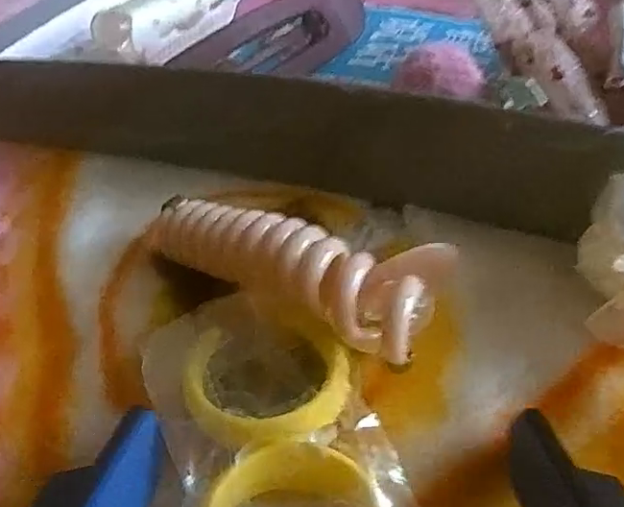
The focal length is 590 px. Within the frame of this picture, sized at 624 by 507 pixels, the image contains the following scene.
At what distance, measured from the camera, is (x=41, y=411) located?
13.3cm

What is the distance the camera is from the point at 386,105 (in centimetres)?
15.1

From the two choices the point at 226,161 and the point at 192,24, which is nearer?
the point at 226,161

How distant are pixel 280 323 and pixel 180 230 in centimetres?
3.8

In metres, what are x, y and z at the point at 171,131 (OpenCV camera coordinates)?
(-0.047, -0.040, 0.188)

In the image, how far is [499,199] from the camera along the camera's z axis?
156 mm

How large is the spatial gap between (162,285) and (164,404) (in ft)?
0.129

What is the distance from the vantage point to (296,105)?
163mm

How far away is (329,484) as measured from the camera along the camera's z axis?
10.4 cm

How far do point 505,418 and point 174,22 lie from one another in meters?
0.201

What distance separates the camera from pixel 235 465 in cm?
10.5

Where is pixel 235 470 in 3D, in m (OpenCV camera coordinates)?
(-0.015, 0.040, 0.105)

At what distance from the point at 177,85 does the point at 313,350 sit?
9.7cm

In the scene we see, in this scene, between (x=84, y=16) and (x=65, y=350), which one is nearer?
(x=65, y=350)

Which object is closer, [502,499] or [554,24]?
[502,499]

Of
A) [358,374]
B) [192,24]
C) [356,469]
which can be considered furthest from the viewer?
[192,24]

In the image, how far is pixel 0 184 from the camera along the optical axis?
0.670 feet

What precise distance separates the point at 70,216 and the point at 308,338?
101mm

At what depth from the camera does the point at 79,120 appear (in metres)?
0.203

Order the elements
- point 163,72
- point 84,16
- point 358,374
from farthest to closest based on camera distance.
point 84,16 > point 163,72 > point 358,374

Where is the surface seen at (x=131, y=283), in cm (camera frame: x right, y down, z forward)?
(-4.9, 0.8, 15.5)

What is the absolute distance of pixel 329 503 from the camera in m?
0.102

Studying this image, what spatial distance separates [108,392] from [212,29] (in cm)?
18.2
